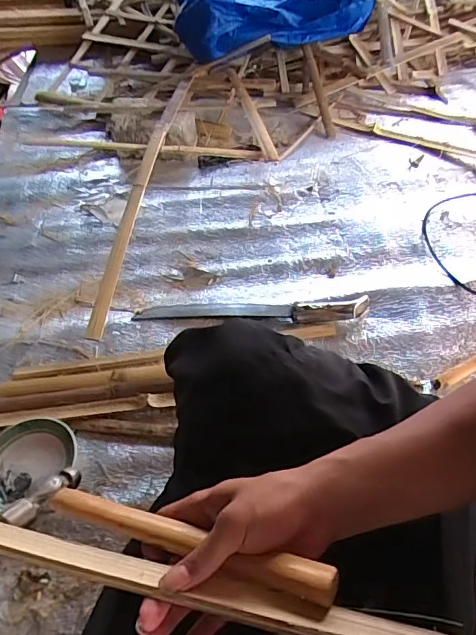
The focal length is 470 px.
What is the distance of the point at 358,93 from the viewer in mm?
1238

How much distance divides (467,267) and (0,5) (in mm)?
1668

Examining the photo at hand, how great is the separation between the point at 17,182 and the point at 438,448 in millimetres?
1067

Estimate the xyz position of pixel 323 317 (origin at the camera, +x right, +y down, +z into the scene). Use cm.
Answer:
(14.4, 0.0, 78.5)

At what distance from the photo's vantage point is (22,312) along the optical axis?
2.822 ft

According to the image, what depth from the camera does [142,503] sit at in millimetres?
629

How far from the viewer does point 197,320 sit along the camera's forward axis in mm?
817

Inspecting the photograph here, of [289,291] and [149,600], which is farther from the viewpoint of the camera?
[289,291]

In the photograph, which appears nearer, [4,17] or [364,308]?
[364,308]

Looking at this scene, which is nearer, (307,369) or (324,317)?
(307,369)

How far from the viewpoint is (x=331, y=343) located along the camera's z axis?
765 millimetres

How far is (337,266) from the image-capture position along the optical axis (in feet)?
2.92

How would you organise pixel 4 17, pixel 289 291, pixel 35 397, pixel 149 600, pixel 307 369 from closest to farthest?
1. pixel 149 600
2. pixel 307 369
3. pixel 35 397
4. pixel 289 291
5. pixel 4 17

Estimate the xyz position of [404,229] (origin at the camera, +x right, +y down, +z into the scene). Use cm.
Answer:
(33.3, -17.7, 92.2)

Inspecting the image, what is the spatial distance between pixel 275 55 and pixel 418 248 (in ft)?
2.48

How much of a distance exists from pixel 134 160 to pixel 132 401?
65.6cm

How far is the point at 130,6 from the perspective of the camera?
1.42 meters

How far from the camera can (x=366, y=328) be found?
0.78m

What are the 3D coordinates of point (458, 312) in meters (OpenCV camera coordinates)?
(0.370, -0.008, 0.775)

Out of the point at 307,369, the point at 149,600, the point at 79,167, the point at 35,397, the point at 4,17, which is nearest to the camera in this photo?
the point at 149,600

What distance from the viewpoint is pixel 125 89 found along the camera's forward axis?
4.417ft

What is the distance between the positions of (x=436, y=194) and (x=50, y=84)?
1163mm

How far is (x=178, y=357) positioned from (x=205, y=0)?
3.225 ft
